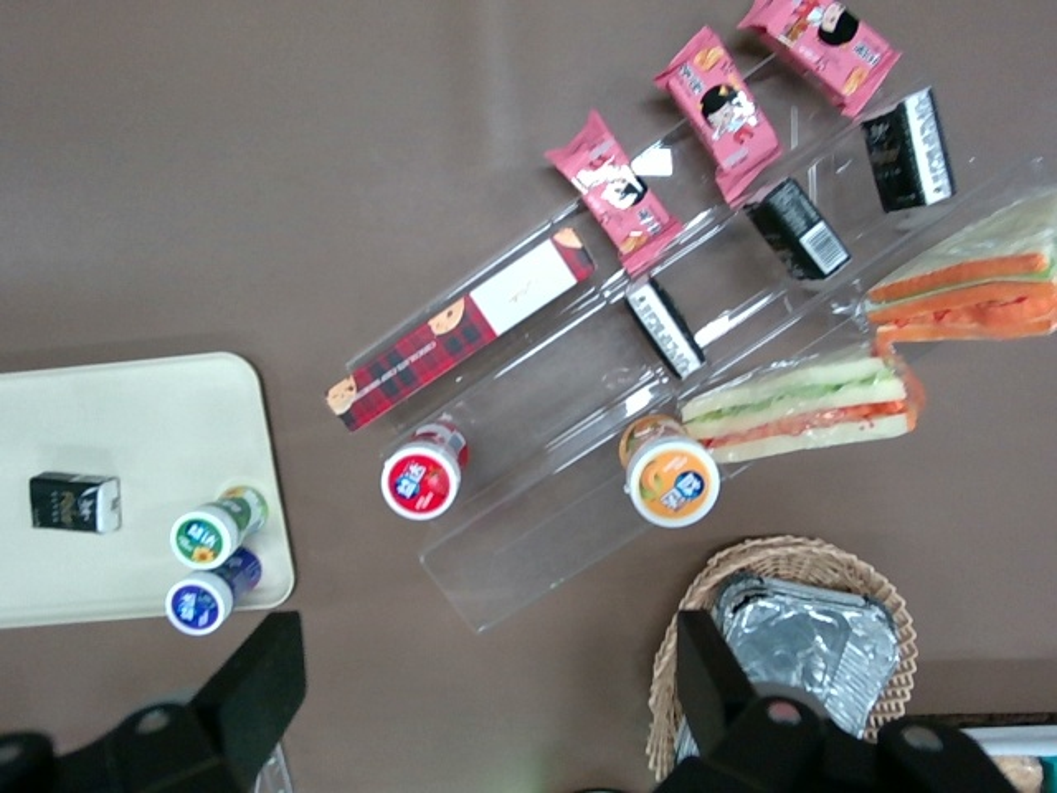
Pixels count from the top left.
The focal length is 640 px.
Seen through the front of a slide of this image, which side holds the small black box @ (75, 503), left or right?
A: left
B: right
A
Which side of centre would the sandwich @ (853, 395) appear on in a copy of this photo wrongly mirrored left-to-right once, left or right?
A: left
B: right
A
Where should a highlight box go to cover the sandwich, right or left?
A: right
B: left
A
